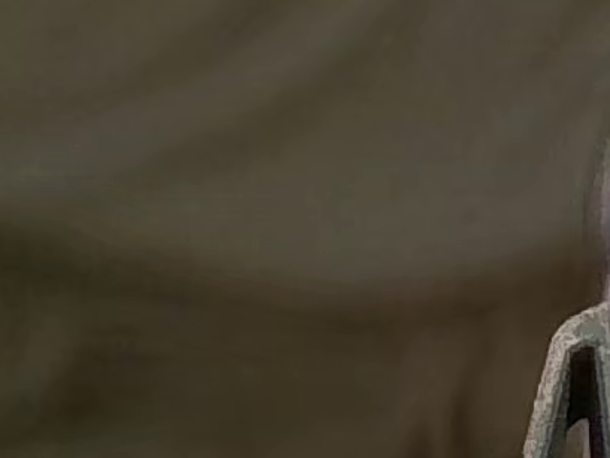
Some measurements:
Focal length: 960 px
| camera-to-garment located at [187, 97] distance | 36.6 centimetres |
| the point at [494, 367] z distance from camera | 30.3 centimetres |
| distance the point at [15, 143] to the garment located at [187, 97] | 6.7 centimetres |
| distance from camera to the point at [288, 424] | 34.6 centimetres |
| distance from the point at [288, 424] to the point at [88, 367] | 7.8 centimetres |
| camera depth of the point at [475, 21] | 33.1 centimetres |
